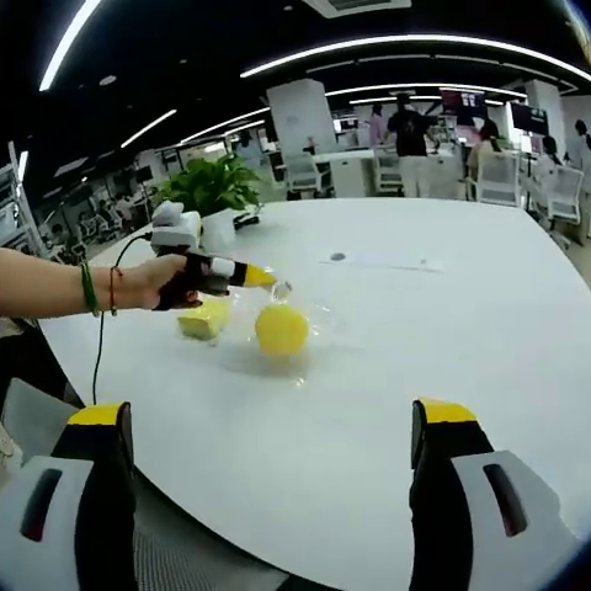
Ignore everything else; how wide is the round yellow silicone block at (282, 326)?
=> about 3.0 in
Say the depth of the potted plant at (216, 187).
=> about 30.1 in
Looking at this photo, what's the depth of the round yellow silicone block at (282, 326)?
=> about 14.6 in
